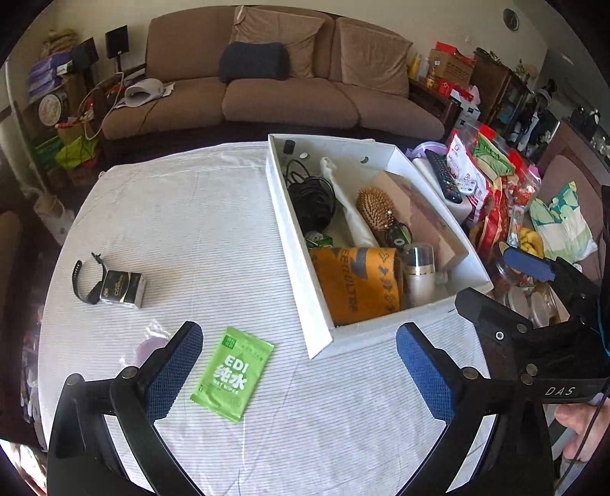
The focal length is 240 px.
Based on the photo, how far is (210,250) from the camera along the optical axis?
37.7 cm

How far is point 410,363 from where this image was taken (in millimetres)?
90

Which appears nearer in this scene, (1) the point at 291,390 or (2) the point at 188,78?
(1) the point at 291,390

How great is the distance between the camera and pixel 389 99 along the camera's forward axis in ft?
3.708

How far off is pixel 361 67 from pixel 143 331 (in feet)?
5.478

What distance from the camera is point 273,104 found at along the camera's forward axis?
87.0cm

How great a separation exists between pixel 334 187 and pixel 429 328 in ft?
0.975

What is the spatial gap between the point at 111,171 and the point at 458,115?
199.4 cm

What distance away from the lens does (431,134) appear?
3.620ft

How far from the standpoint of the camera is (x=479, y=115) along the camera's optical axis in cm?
131.1

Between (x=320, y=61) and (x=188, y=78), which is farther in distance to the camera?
(x=320, y=61)

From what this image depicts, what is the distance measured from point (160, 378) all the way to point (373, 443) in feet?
1.033

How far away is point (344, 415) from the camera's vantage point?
259mm

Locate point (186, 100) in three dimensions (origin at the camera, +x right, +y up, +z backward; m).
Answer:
(-0.500, 0.675, -0.785)

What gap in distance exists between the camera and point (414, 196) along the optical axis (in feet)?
1.308

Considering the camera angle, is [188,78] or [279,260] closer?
[279,260]

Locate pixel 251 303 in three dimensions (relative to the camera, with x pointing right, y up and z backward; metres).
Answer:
(-0.071, -0.074, -0.337)

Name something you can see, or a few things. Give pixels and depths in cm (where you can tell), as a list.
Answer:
- white storage box [381, 336]
- small dark carton [124, 289]: 28.2 cm
